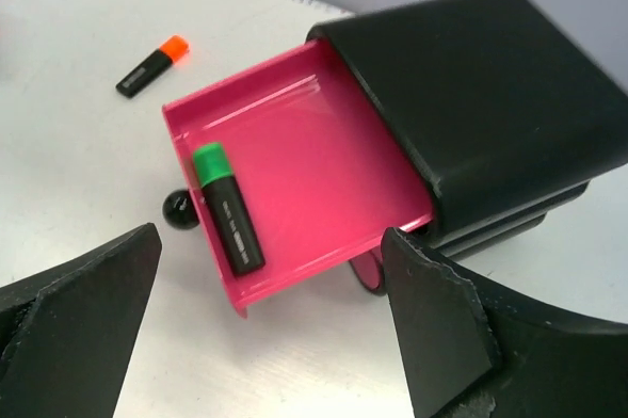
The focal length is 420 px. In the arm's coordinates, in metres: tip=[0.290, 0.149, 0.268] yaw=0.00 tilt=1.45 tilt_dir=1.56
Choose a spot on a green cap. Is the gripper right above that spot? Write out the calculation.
Green cap: pixel (212, 165)
Where the gripper would land: (257, 364)
Offset right in the picture ≈ -0.041 m
Offset up in the picture ≈ 0.120 m
Picture right, in the arm's axes = (cos(yaw), sin(yaw)) = (cos(0.00), sin(0.00)) = (1.000, 0.000)
Picture up, in the arm's axes = (-sin(yaw), cos(yaw)) = (0.000, 1.000)
Move = offset right · picture right + offset up · picture up = -0.041 · (1.000, 0.000) + 0.120 · (0.000, 1.000) = (-0.041, 0.120) m
Target = tip + move = (0.290, 0.149) + (-0.041, 0.120) = (0.249, 0.269) m
Distance to move = √((-0.041)² + 0.120²) = 0.127 m
Lined up (within 0.02 m)? 0.127 ≥ 0.02, so no
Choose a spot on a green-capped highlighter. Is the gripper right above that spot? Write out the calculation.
Green-capped highlighter: pixel (224, 199)
Where the gripper would land: (257, 364)
Offset right in the picture ≈ -0.030 m
Offset up in the picture ≈ 0.092 m
Picture right, in the arm's axes = (cos(yaw), sin(yaw)) = (cos(0.00), sin(0.00)) = (1.000, 0.000)
Picture up, in the arm's axes = (-sin(yaw), cos(yaw)) = (0.000, 1.000)
Move = offset right · picture right + offset up · picture up = -0.030 · (1.000, 0.000) + 0.092 · (0.000, 1.000) = (-0.030, 0.092) m
Target = tip + move = (0.290, 0.149) + (-0.030, 0.092) = (0.260, 0.241) m
Distance to move = √((-0.030)² + 0.092²) = 0.097 m
Lined up (within 0.02 m)? 0.097 ≥ 0.02, so no
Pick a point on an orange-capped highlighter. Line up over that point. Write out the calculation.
Orange-capped highlighter: pixel (174, 48)
Where the gripper would land: (257, 364)
Offset right in the picture ≈ -0.121 m
Offset up in the picture ≈ 0.361 m
Picture right, in the arm's axes = (cos(yaw), sin(yaw)) = (cos(0.00), sin(0.00)) = (1.000, 0.000)
Picture up, in the arm's axes = (-sin(yaw), cos(yaw)) = (0.000, 1.000)
Move = offset right · picture right + offset up · picture up = -0.121 · (1.000, 0.000) + 0.361 · (0.000, 1.000) = (-0.121, 0.361) m
Target = tip + move = (0.290, 0.149) + (-0.121, 0.361) = (0.169, 0.510) m
Distance to move = √((-0.121)² + 0.361²) = 0.381 m
Lined up to begin with (within 0.02 m)? 0.381 ≥ 0.02, so no
